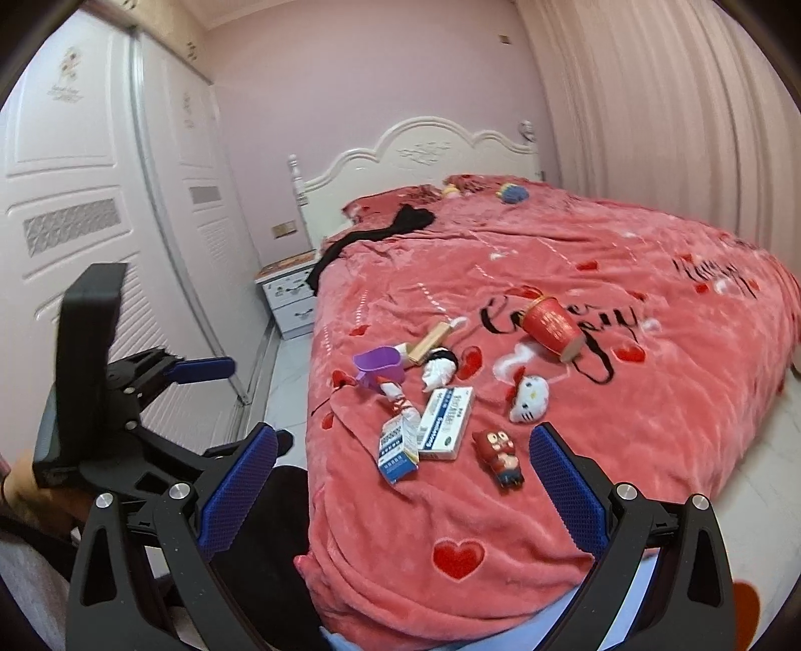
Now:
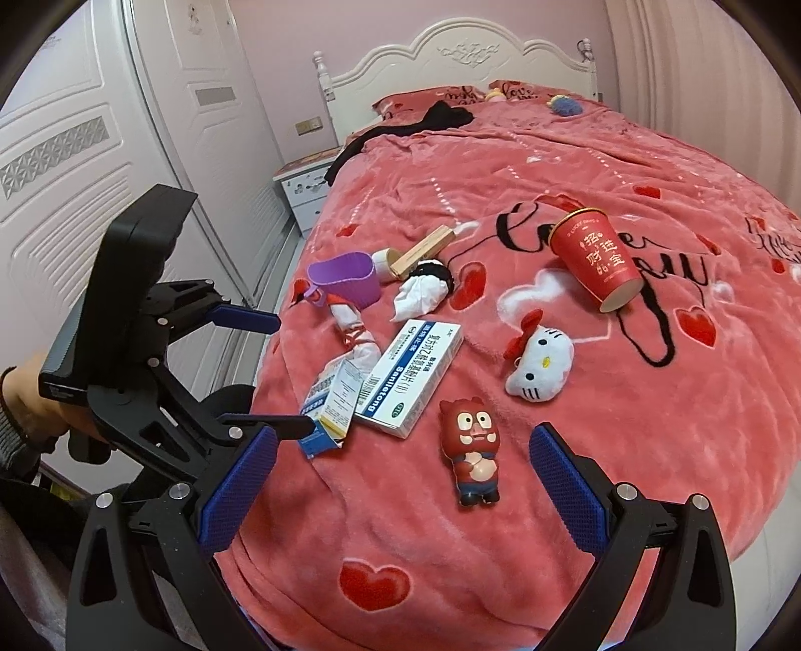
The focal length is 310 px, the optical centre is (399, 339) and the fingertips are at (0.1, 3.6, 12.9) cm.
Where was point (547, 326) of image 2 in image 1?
[529, 376]
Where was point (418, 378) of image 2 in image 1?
[455, 421]
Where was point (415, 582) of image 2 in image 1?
[486, 547]
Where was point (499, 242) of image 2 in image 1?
[485, 329]
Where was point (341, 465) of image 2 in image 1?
[418, 483]
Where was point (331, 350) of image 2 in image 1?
[380, 417]
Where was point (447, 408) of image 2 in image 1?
[477, 435]
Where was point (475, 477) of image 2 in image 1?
[507, 467]
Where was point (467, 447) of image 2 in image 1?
[498, 451]
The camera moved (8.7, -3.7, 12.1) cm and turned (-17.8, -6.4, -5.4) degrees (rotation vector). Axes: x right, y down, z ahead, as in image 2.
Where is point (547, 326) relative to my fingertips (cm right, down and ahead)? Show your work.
Same point in image 1: (529, 376)
Lens distortion: too large to triangulate
Depth by eye ≈ 23.8 cm
Right of the camera ≈ 12.4 cm
Down from the camera ≈ -1.0 cm
From the fingertips = (right, down, depth) − fingertips = (12.4, -1.0, 23.8) − (0.1, 3.6, 12.9) = (12.3, -4.6, 10.9) cm
Would closing now pinch that exact spot? no
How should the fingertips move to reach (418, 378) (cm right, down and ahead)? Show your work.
Same point in image 1: (455, 421)
Lens distortion: small
With the camera's turn undone = (455, 421) rotated by (17.8, 6.4, 5.4) degrees = (486, 330)
Parallax in x = 486 − 418 = 68 px
Pixels from centre = 486 − 399 = 87 px
Depth = (focal length × move right − pixels from centre × move ahead) ÷ parallax = (310 × 8.7 − 87 × 12.1) ÷ 68 = (2697 − 1052.7) ÷ 68 = 1644.3 ÷ 68 = 24.2 cm
Right of the camera = (x − centre x) × depth ÷ focal length = (418 − 399) × 24.2 ÷ 310 = 1.5 cm
Down from the camera = (y − centre y) × depth ÷ focal length = (378 − 339) × 24.2 ÷ 310 = 3.0 cm
From the fingertips = (right, down, depth) − fingertips = (1.5, 3.0, 24.2) − (0.1, 3.6, 12.9) = (1.4, -0.6, 11.3) cm
Would closing now pinch that exact spot? no
